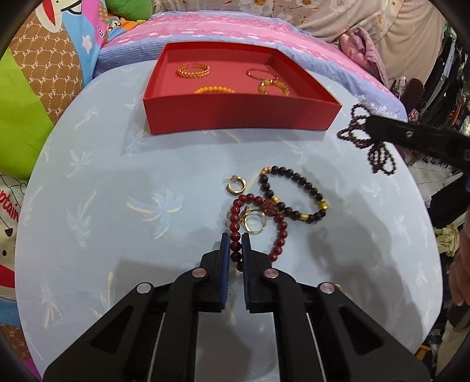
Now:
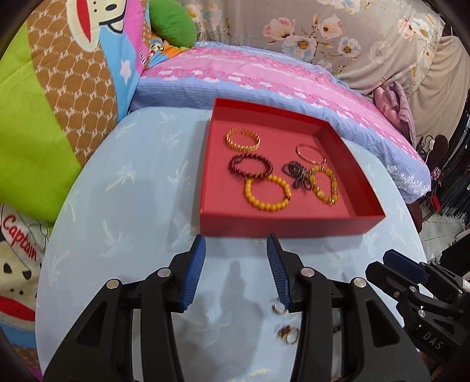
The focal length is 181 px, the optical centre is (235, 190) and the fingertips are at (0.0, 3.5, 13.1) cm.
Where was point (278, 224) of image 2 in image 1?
[225, 105]
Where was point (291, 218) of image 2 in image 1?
[238, 93]
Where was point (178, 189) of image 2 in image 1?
[134, 109]
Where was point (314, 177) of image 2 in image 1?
[264, 88]
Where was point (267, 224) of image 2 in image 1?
[215, 106]
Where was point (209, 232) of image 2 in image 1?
[158, 128]
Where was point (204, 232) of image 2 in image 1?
[154, 130]
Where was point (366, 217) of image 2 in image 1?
[317, 100]
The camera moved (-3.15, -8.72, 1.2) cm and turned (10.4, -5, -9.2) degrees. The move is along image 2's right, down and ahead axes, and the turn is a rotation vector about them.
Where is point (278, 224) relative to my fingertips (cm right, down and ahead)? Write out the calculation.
Match in image 1: (225, 105)
Lens distortion: too large to triangulate
Estimated depth ≈ 16.5 cm
Right of the camera ≈ 4.1 cm
Down from the camera ≈ 3.1 cm
Offset = (right, down, depth) - fingertips = (4.1, 3.1, 16.5) - (0.0, 3.5, 13.1) = (4.1, -0.4, 3.4) cm
Would the fingertips close on that exact spot? no
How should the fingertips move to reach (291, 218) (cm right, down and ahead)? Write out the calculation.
Match in image 1: (238, 93)
Lens distortion: too large to triangulate
Estimated depth ≈ 15.8 cm
Right of the camera ≈ 5.1 cm
Down from the camera ≈ 2.5 cm
Offset = (right, down, depth) - fingertips = (5.1, 2.5, 15.8) - (0.0, 3.5, 13.1) = (5.1, -1.0, 2.7) cm
Would the fingertips close on that exact spot? no
